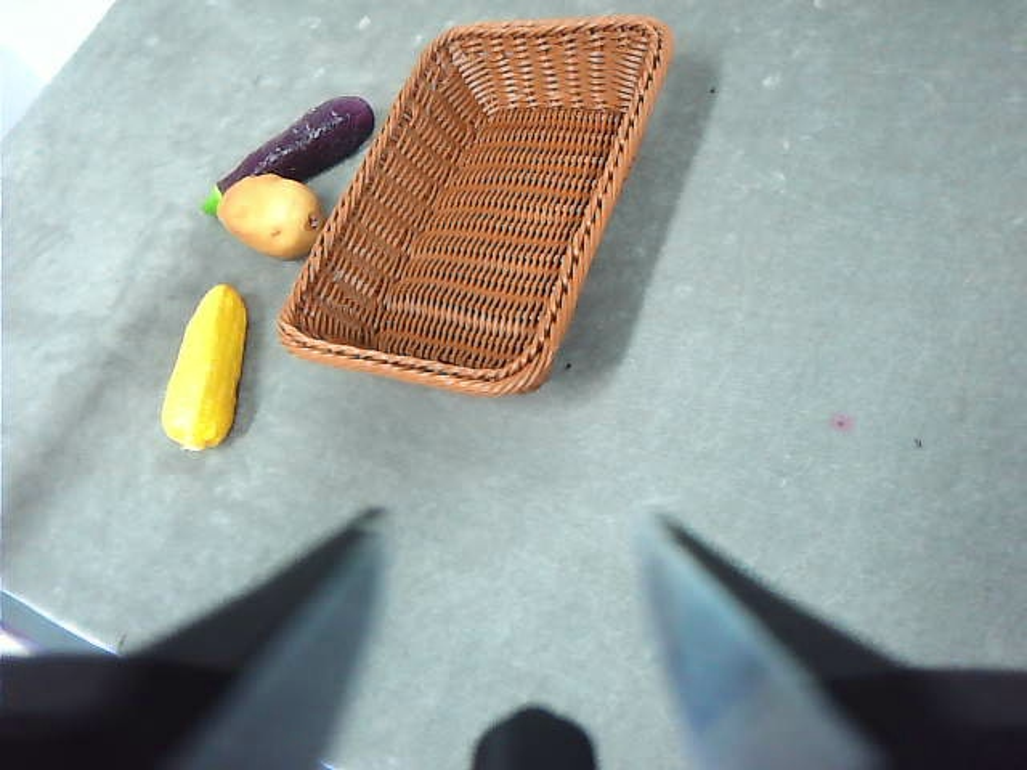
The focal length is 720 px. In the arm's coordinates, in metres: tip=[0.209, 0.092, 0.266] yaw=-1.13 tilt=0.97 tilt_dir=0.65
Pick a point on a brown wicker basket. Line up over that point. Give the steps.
Brown wicker basket: at (440, 279)
Where the gripper would land: (681, 722)
Gap right in the image ≈ -0.132 m
Gap up in the image ≈ 0.283 m
Image right, in the arm's axes = (cos(yaw), sin(yaw)) = (cos(-1.13), sin(-1.13)) = (0.427, -0.904)
Image up, in the arm's axes = (-sin(yaw), cos(yaw)) = (0.904, 0.427)
Move = gap right · image right + gap up · image up = -0.132 · (0.427, -0.904) + 0.283 · (0.904, 0.427) = (0.199, 0.240) m
Target = tip + move = (0.209, 0.092) + (0.199, 0.240) = (0.408, 0.332) m
Distance to move = √(0.199² + 0.240²) = 0.312 m
Lined up before moving (within 0.02 m)? 0.312 ≥ 0.02, so no
